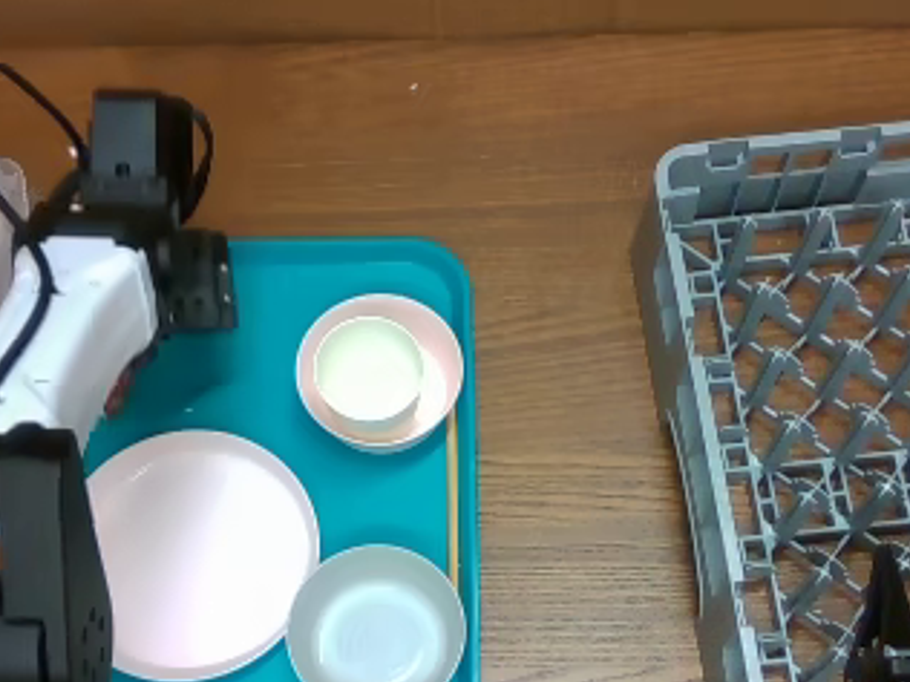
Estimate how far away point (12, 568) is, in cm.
51.7
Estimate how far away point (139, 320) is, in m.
0.672
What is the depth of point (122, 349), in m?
0.657
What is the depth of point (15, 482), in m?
0.510
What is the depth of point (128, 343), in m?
0.663
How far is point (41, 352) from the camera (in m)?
0.580
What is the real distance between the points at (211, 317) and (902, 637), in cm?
48.2
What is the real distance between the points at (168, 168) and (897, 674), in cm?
49.8
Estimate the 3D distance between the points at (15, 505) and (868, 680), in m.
0.452
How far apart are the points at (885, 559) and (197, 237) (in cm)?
48.3
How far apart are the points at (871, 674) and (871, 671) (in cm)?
0.2
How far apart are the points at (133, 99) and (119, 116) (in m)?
0.013
